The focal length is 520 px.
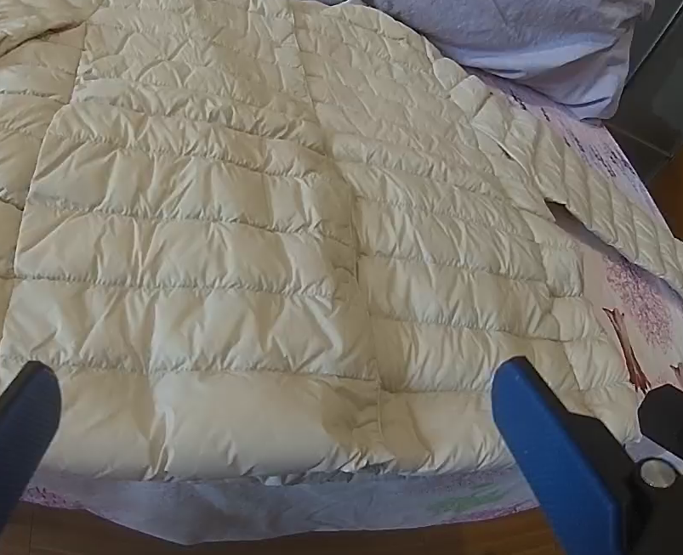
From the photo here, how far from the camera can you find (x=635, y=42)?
3.927ft

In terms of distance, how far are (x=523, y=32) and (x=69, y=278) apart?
2.208 feet

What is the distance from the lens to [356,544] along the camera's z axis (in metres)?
0.997

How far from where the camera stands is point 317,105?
44.0 cm

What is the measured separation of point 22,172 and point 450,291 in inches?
11.03

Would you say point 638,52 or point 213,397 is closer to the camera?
point 213,397

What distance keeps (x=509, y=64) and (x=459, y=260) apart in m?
0.454

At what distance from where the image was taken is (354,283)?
1.065 ft

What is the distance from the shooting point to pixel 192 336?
0.828 ft

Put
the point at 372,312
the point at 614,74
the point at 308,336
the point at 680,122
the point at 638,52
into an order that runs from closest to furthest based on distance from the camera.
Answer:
the point at 308,336 < the point at 372,312 < the point at 614,74 < the point at 638,52 < the point at 680,122

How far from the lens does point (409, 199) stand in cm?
38.4

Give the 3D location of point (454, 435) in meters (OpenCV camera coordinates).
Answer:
(0.066, 0.091, 0.285)

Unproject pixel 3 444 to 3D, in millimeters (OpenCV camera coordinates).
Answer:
(-59, 32, 76)

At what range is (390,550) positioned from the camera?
101.8cm

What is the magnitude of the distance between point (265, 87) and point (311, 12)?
0.630ft

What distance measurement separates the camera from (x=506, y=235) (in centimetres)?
41.3

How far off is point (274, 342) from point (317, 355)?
2.4 centimetres

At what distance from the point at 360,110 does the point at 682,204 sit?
161.8 centimetres

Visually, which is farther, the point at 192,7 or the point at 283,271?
the point at 192,7

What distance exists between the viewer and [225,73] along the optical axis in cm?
39.4

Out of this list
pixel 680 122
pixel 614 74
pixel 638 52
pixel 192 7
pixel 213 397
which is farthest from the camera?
pixel 680 122

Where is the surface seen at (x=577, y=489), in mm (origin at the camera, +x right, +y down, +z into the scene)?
(42, 38, 80)

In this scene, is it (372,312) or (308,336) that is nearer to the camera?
(308,336)
